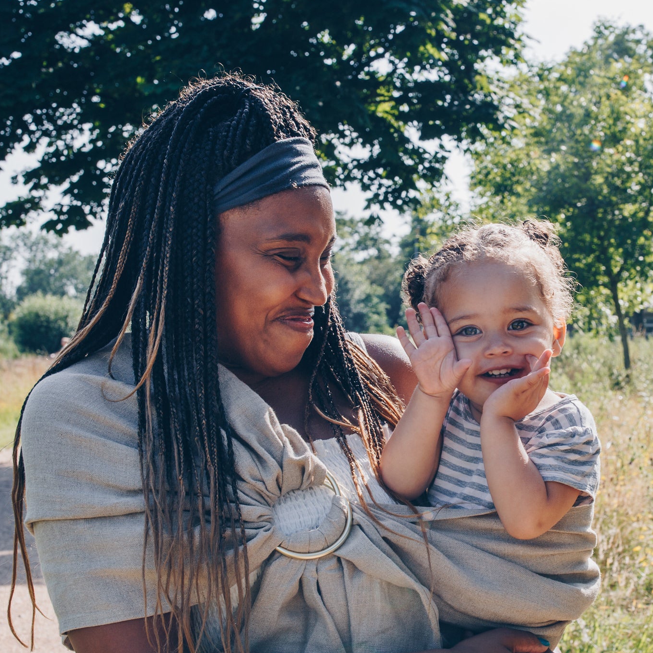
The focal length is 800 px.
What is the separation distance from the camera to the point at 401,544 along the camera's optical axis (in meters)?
1.46

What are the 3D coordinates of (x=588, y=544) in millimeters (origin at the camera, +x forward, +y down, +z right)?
(1596, 444, 531)

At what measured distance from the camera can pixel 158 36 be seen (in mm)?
8967

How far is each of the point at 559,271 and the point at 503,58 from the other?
8895 mm

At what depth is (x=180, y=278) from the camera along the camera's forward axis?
5.12ft

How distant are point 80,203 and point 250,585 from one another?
9947 mm

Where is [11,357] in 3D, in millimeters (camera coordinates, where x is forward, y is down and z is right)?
(33329, 1288, -13005)

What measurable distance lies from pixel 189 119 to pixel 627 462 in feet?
17.3

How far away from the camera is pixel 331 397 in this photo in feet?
5.95

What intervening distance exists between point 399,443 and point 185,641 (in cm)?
58

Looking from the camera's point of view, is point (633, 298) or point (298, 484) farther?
point (633, 298)

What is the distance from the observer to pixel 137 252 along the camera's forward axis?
1.64 metres

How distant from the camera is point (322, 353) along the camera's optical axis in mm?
1862

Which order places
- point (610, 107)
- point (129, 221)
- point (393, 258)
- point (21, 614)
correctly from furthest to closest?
point (393, 258) → point (610, 107) → point (21, 614) → point (129, 221)

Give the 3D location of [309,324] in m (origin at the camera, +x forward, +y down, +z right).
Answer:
(1.68, 0.00, -0.04)

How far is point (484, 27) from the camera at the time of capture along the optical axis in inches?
382

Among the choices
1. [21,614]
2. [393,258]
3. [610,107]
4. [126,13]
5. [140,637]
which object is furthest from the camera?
[393,258]

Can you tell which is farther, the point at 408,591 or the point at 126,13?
the point at 126,13

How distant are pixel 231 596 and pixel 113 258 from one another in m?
0.76

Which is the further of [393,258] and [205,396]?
[393,258]

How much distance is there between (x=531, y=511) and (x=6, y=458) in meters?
12.2

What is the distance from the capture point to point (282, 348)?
1661mm

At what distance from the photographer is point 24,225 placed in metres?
11.5
